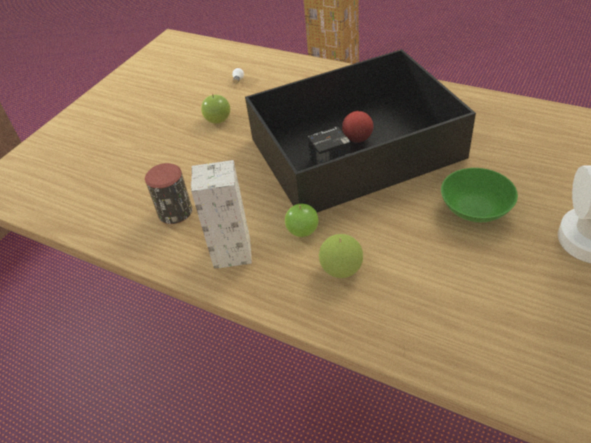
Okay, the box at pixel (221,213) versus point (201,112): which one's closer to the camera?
The box at pixel (221,213)
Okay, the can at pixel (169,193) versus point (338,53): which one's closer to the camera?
The can at pixel (169,193)
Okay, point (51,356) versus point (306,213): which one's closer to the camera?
Point (306,213)
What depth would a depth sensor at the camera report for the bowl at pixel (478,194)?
117.5 centimeters
